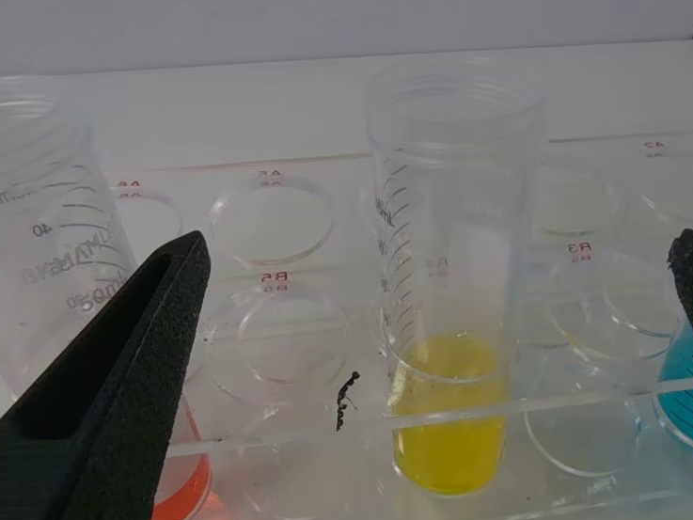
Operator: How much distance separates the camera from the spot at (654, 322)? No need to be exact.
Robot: 22 centimeters.
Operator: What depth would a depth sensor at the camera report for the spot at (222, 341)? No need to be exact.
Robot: 22 centimeters.
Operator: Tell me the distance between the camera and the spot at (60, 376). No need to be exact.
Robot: 9 centimeters.
